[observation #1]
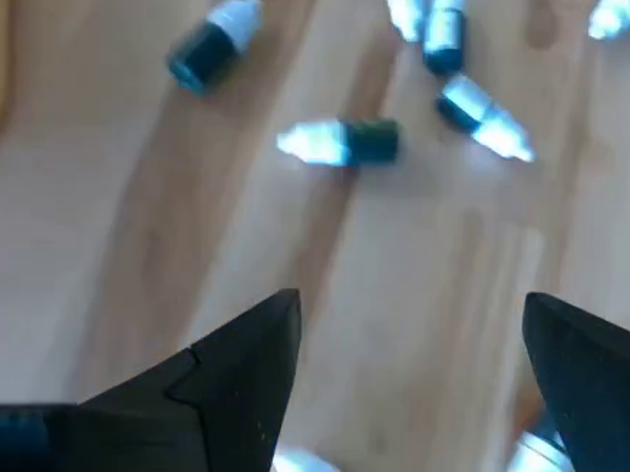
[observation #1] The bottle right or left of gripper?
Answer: Left
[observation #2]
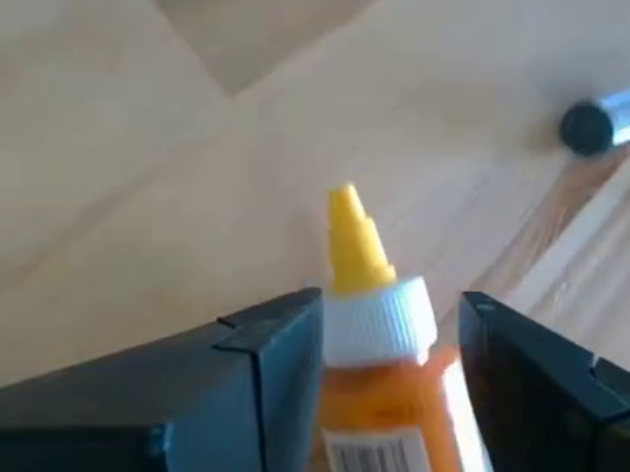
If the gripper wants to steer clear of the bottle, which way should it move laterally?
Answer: Left
